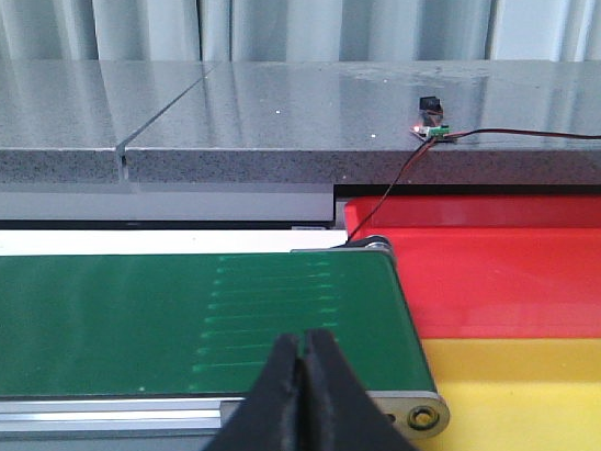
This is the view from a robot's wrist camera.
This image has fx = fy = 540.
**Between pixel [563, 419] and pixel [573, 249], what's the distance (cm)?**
approximately 25.6 cm

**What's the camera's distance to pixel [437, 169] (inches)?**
approximately 22.0 in

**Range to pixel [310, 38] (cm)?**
approximately 122.7 cm

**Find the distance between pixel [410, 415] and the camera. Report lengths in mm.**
approximately 271 mm

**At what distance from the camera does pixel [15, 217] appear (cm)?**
approximately 61.1 cm

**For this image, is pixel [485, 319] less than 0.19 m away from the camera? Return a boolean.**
false

